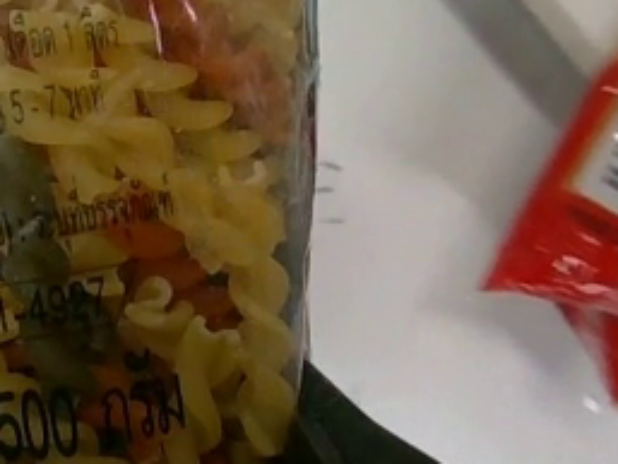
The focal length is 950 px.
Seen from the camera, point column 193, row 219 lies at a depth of 91 mm.
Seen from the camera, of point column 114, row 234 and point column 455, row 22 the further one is point column 455, row 22.
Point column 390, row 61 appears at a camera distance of 409 mm.
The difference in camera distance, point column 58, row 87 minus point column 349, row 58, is -318 mm.
